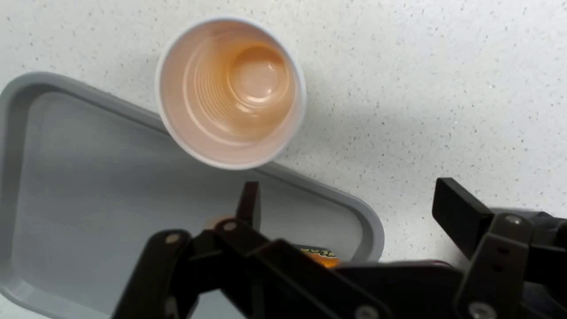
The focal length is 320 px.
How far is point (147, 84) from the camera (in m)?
0.317
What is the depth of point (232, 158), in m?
0.217
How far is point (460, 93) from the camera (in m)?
0.297
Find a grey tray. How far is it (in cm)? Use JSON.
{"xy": [103, 185], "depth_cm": 35.5}
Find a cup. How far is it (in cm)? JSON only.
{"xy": [231, 92], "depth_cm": 30.6}
